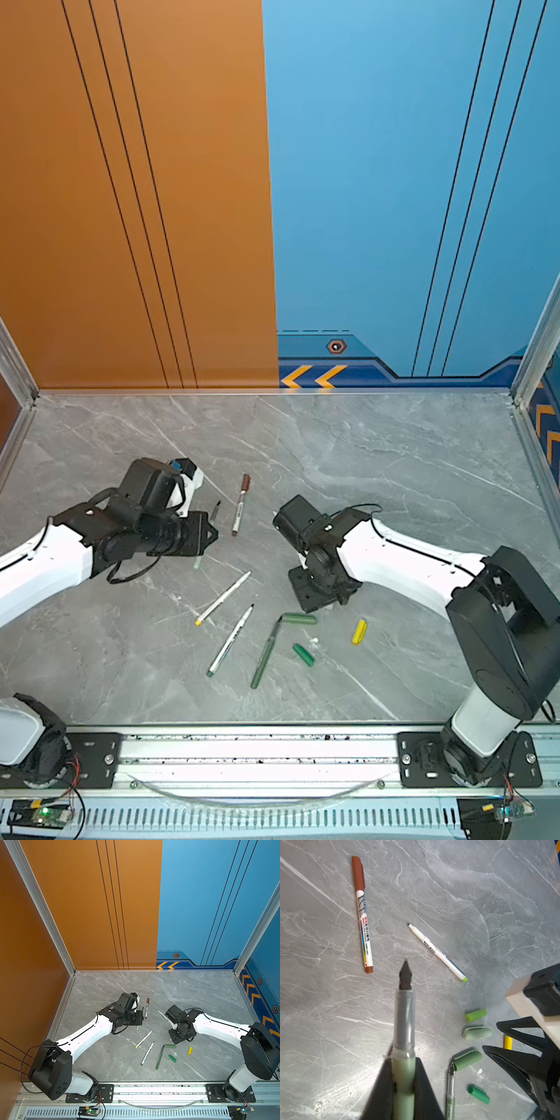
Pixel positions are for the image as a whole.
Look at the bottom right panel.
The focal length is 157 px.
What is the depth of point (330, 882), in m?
0.196
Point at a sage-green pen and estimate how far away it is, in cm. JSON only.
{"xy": [404, 1024], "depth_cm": 7.4}
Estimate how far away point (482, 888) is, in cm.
31.1
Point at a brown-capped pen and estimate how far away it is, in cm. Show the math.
Pixel: (362, 912)
Endpoints: (356, 856), (369, 973)
Size in the image = √((369 - 356)² + (973 - 856)²) = 118 px
Real size ≈ 14.1 cm
Distance = focal length × real size / size in the image = 157 × 14.1 / 118 = 18.8 cm
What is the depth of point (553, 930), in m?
0.409
